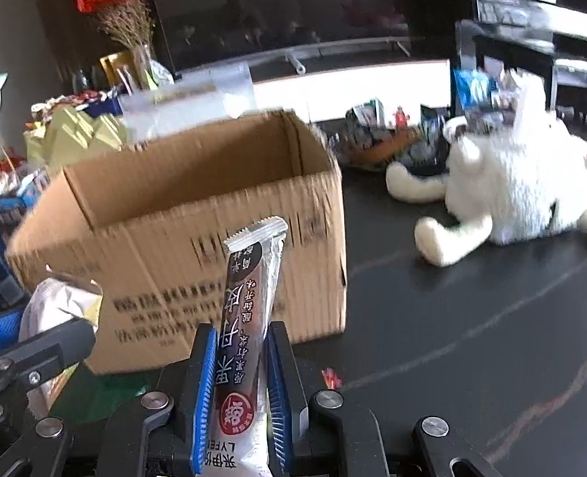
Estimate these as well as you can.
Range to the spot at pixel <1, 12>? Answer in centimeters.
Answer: 182.1
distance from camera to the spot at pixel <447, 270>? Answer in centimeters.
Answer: 33.3
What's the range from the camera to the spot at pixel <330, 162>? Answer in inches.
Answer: 8.4
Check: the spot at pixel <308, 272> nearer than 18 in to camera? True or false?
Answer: True
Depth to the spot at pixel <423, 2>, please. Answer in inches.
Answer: 52.7
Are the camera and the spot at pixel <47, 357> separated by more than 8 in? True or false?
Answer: False
